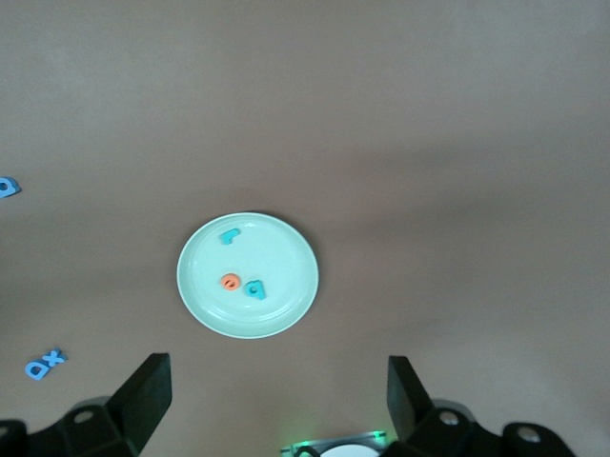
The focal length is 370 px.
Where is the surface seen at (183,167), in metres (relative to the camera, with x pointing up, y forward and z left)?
(0.084, 0.490, 0.165)

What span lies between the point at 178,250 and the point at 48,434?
440mm

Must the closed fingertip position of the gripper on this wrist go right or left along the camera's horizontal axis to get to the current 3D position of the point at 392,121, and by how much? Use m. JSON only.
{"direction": "right", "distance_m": 0.124}

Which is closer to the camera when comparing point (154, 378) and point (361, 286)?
point (154, 378)

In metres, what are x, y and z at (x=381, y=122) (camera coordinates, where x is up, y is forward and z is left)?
(0.144, 0.492, -0.099)

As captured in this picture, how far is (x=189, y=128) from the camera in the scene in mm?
474

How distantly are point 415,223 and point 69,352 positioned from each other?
568 millimetres

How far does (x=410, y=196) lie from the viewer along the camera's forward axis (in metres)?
0.53

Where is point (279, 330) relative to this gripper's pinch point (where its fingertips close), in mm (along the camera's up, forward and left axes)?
(-92, 390, 31)

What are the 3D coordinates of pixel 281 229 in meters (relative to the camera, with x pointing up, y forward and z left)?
(0.000, 0.517, 0.036)

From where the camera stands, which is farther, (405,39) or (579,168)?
(579,168)

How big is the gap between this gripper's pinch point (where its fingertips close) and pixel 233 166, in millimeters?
372

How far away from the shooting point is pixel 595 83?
0.50 m

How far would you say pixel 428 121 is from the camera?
49.6cm

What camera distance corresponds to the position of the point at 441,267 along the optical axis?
1.874 feet

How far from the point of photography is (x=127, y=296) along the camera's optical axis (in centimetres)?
54.5

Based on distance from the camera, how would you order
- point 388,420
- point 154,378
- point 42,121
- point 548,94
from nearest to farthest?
point 154,378 → point 42,121 → point 548,94 → point 388,420

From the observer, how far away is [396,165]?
513 millimetres

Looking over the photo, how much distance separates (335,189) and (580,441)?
72.2cm

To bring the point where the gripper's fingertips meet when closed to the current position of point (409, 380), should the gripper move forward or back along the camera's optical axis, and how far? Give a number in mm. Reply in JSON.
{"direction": "back", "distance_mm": 38}

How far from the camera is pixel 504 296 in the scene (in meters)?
0.60

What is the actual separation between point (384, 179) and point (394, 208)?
45 mm

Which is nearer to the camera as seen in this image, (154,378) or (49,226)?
(154,378)

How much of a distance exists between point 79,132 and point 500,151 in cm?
56.6

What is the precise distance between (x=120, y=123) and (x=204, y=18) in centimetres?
16.6

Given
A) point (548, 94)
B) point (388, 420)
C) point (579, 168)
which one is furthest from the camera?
point (388, 420)

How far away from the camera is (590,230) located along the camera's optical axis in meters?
0.57
